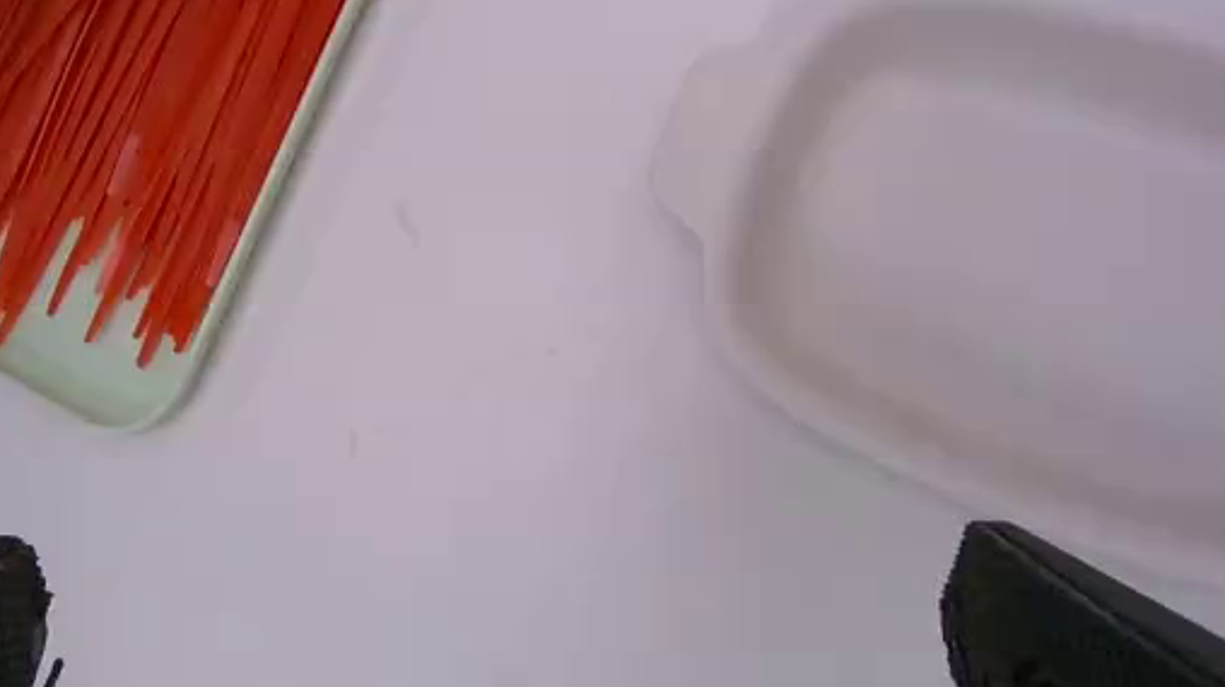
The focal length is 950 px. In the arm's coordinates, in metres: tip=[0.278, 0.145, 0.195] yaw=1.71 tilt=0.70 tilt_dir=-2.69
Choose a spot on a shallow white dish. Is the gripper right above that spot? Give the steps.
Shallow white dish: at (973, 254)
Where the gripper would land: (681, 482)
Offset right in the image ≈ 0.096 m
Offset up in the image ≈ 0.070 m
Image right, in the arm's axes = (cos(yaw), sin(yaw)) = (cos(1.71), sin(1.71)) = (-0.139, 0.990)
Image up, in the arm's axes = (-sin(yaw), cos(yaw)) = (-0.990, -0.139)
Move = offset right × image right + offset up × image up = 0.096 × (-0.139, 0.990) + 0.070 × (-0.990, -0.139) = (-0.083, 0.085) m
Target = tip + move = (0.278, 0.145) + (-0.083, 0.085) = (0.195, 0.230) m
Distance to move = √((-0.083)² + 0.085²) = 0.119 m
Lined up (within 0.02 m)? 0.119 ≥ 0.02, so no
